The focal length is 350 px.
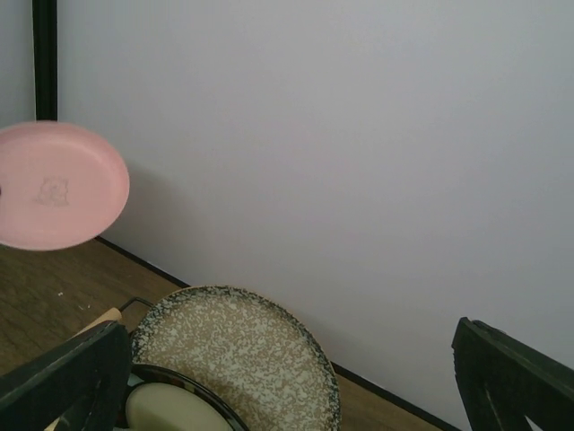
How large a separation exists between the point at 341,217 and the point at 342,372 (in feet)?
1.045

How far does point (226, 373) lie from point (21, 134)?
1.496 feet

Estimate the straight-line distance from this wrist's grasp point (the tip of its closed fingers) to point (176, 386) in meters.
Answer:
0.321

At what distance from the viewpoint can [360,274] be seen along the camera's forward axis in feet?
2.063

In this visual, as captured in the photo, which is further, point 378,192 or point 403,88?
point 378,192

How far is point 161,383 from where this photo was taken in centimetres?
36.6

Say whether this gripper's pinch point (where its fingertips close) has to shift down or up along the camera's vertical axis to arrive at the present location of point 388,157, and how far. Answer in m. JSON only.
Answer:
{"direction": "up", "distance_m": 0.124}

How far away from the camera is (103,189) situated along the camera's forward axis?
0.534m

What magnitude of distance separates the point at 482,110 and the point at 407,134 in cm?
10.1

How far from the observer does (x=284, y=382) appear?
1.316ft

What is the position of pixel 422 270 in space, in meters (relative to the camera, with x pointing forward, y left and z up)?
(0.587, -0.231, -0.093)

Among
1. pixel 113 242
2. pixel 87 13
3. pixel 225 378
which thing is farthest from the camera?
pixel 113 242

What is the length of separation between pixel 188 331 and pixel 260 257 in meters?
0.279

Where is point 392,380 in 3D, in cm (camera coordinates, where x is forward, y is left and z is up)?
(68.4, -21.1, -32.4)

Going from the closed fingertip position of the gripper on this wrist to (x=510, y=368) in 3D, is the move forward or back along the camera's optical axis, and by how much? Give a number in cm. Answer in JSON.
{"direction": "back", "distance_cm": 2.5}

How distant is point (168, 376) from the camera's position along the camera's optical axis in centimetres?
34.8

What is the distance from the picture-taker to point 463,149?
499 mm

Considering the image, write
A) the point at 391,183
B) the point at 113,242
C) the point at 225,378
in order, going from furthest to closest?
the point at 113,242 → the point at 391,183 → the point at 225,378

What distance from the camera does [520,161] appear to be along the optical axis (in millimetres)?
478

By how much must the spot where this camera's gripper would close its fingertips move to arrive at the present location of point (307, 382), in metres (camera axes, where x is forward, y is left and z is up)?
(0.298, -0.023, -0.154)

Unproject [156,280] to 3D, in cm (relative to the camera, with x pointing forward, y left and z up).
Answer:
(75.5, 27.9, -14.1)

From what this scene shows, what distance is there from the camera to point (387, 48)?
0.485m

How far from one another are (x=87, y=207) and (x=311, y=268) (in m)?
0.388

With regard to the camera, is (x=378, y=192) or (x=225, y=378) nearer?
(x=225, y=378)

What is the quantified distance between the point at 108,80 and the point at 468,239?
71.3cm

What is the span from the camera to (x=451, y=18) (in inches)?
17.55

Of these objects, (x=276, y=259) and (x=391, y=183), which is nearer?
(x=391, y=183)
